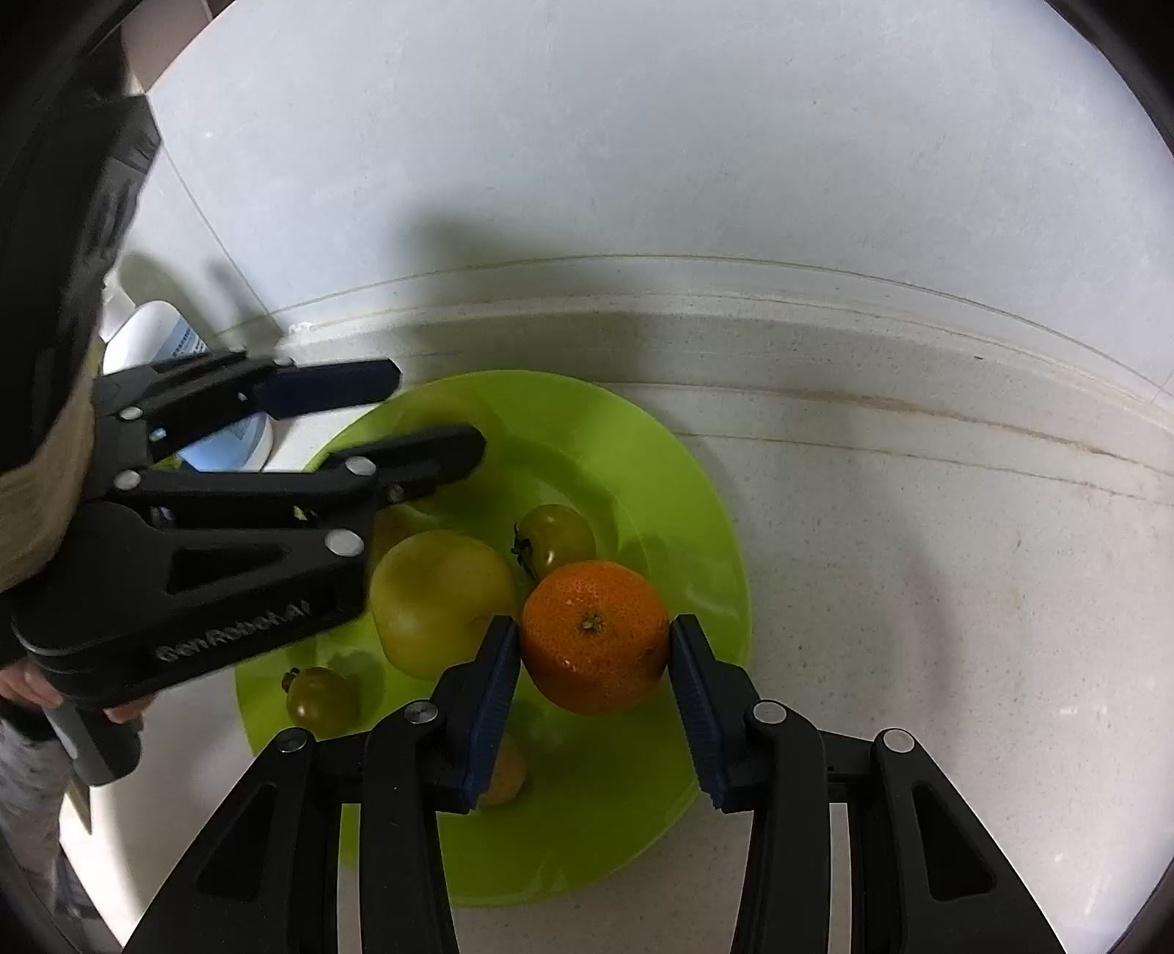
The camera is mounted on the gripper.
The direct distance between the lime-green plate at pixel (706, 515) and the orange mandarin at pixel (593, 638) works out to 0.07 m.
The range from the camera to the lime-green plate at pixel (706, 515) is 0.15 m.
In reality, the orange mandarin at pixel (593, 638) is 0.04 m wide.
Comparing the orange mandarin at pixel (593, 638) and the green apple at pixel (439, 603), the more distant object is the green apple.
